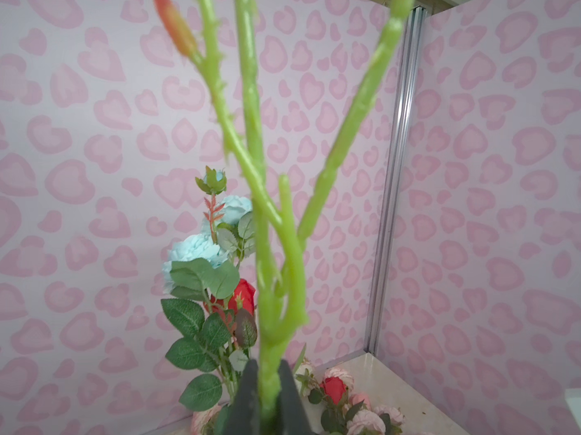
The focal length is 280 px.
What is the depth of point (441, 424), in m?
0.654
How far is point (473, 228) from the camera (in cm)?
66.5
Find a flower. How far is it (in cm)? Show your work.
Position in the image: (367, 419)
Edge pixels: (347, 427), (381, 419)
Size in the image = √((381 − 347)² + (427 − 419)²) = 35 px
Actual size ≈ 6.8 cm
Distance from the camera = focal length × actual size ÷ size in the image = 280 × 6.8 ÷ 35 = 54.4 cm
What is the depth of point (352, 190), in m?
0.782
